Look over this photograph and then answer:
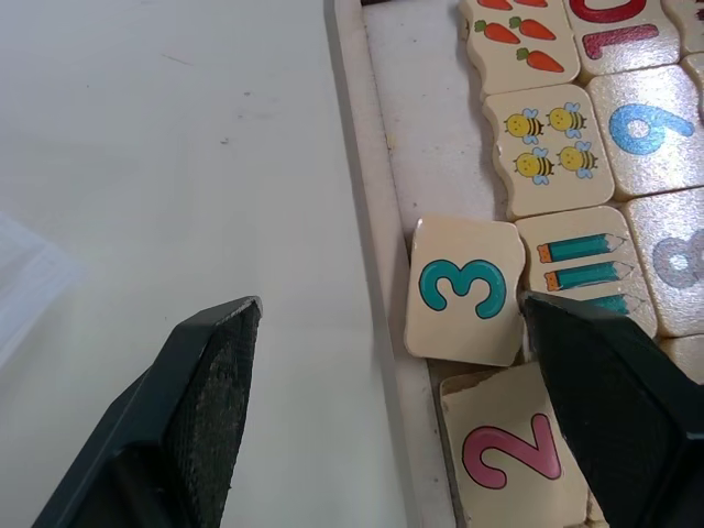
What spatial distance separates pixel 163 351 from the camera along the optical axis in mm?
70

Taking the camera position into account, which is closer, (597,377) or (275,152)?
(597,377)

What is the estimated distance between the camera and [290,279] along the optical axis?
0.117 meters

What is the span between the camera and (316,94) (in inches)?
5.05

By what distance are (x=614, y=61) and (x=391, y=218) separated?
0.077m

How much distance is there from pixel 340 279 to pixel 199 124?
64 mm

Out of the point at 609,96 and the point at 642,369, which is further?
the point at 609,96

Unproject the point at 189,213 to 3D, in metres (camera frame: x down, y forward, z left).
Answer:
(-0.014, 0.123, 0.046)

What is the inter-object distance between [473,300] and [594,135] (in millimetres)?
56

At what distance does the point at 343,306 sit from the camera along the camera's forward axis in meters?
0.114

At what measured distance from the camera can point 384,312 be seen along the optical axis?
0.370 feet

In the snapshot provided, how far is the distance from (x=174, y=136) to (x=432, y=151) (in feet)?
0.249

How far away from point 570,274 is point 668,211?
0.101 feet

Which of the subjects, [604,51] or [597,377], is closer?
[597,377]

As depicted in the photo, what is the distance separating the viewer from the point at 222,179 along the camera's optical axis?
4.91 inches

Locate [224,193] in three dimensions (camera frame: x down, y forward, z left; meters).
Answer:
(-0.020, 0.124, 0.036)

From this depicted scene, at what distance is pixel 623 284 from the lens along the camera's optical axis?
106 mm

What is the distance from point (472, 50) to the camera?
0.123 m

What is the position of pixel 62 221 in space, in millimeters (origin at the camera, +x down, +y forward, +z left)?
(-12, 123, 83)

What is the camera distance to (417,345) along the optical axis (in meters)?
0.105

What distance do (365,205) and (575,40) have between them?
0.251 ft
